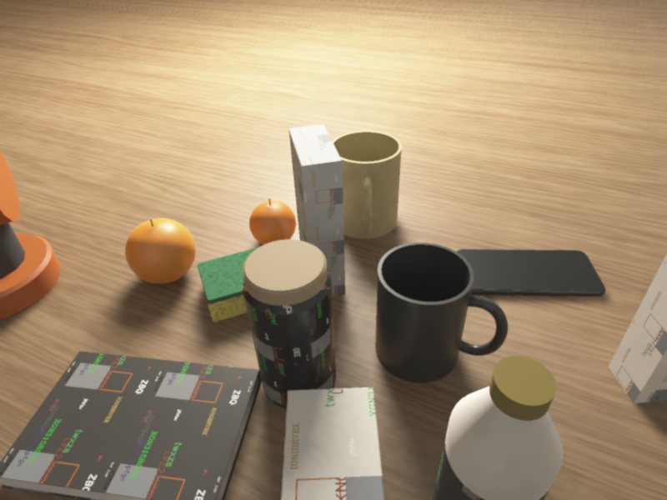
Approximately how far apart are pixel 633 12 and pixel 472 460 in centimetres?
173.3

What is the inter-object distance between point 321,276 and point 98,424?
0.768ft

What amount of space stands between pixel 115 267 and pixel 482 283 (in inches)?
17.48

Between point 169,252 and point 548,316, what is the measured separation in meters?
0.415

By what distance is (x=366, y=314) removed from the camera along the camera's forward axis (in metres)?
0.515

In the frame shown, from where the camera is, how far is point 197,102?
101.8 centimetres

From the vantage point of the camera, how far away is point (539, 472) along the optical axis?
246mm

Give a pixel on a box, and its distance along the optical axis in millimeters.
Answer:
(320, 197), 453 millimeters

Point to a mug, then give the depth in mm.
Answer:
[369, 178], 554 mm

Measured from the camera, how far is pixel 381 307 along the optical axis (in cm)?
41.9

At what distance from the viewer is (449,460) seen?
10.87 inches

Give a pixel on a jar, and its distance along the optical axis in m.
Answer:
[290, 317], 0.347 m

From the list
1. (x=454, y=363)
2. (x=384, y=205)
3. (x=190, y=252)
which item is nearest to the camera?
(x=454, y=363)

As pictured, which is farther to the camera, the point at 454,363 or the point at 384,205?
the point at 384,205

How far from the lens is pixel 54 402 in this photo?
418mm

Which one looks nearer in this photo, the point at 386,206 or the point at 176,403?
the point at 176,403

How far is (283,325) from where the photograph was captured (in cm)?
35.1

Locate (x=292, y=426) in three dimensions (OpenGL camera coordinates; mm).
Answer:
(-29, -124, -334)

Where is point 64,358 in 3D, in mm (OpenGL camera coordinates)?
(-273, -110, -481)

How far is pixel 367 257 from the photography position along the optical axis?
0.590 m

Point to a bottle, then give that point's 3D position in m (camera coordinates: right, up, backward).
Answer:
(503,437), at (0.087, -0.097, -0.244)
